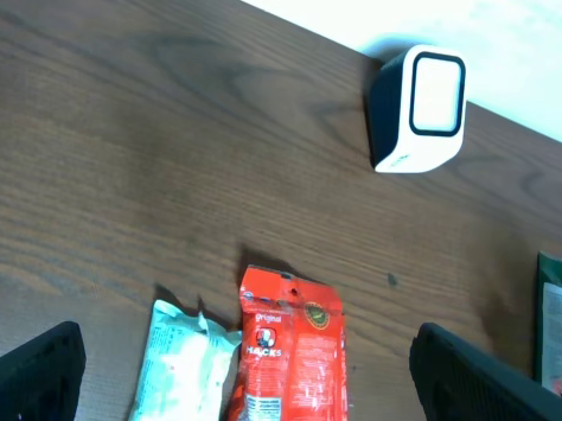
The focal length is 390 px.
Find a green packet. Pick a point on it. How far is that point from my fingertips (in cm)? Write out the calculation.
Where the fingertips would meet: pixel (240, 344), depth ≈ 9.5 cm
Green packet: pixel (190, 344), depth ≈ 31.7 cm
Forward = object depth - fingertip depth = 31.7 - 9.5 = 22.2 cm
Right of the fingertips ≈ -4.4 cm
Down from the fingertips ≈ 7.9 cm
Distance = √(forward² + right² + down²) = √(22.2² + (-4.4)² + 7.9²) = 24.0 cm
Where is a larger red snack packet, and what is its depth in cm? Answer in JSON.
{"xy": [291, 387], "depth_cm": 33.3}
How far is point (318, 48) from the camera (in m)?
0.462
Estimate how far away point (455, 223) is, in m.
0.479
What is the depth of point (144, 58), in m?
0.387
